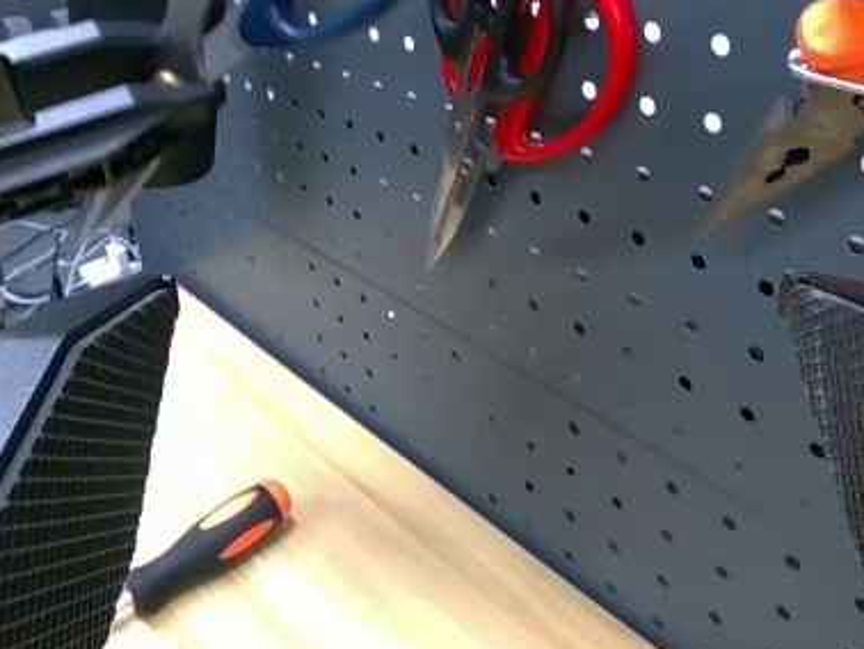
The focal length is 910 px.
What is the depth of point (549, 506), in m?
0.40
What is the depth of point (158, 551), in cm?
44.0
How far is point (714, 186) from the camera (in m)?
0.27
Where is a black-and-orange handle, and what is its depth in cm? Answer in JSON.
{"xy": [248, 517], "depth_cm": 43.2}
